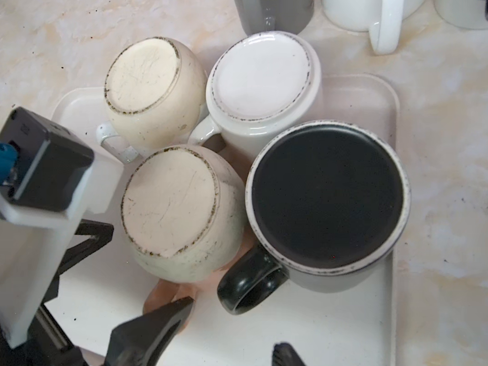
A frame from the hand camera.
> Is the gripper's alignment error with respect to the black upside-down mug near <326, 206> at most 1.1 inches?
[A] Yes
[B] No
[B] No
> In this image, should the gripper shift left or right to narrow the gap between itself and the pale tray near <348, 353>?
[A] left
[B] right
[B] right
> Judging by the image, which way, down or up, should the pale tray near <348, 353> go to reach the black upside-down mug near <326, 206>?
[A] up
[B] down
[A] up
